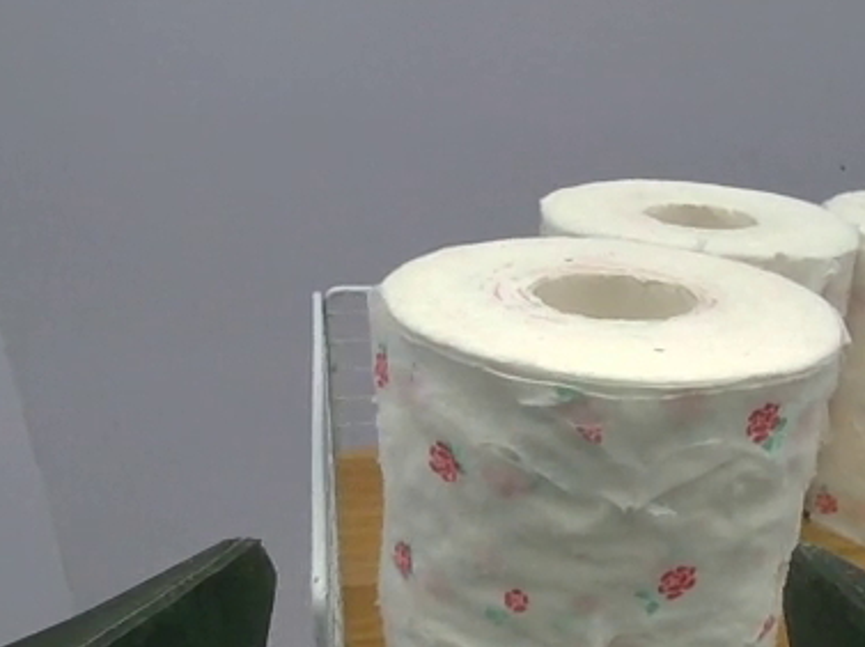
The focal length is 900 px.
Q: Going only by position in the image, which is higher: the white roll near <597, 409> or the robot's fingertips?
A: In the image, the white roll near <597, 409> appears higher than the robot's fingertips.
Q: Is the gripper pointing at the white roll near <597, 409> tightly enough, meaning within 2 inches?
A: yes
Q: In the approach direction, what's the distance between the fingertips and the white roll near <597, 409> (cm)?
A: That'd be 4.0 centimetres.
